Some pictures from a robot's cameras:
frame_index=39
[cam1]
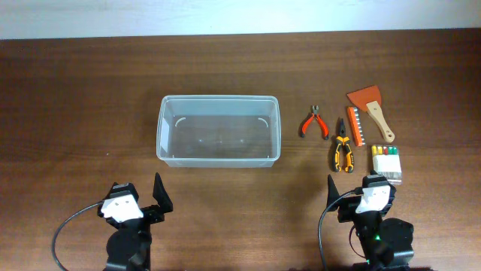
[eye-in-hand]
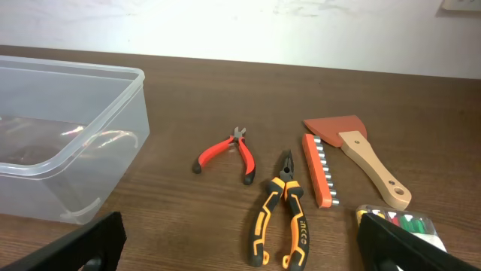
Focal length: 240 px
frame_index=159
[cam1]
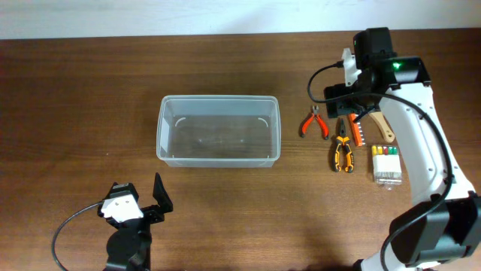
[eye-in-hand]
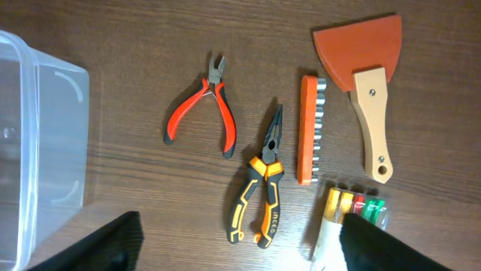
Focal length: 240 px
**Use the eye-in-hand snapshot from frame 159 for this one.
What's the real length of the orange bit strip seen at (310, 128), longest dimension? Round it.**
about 12 centimeters

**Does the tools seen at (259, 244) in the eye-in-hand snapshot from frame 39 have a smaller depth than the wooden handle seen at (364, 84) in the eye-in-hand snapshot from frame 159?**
yes

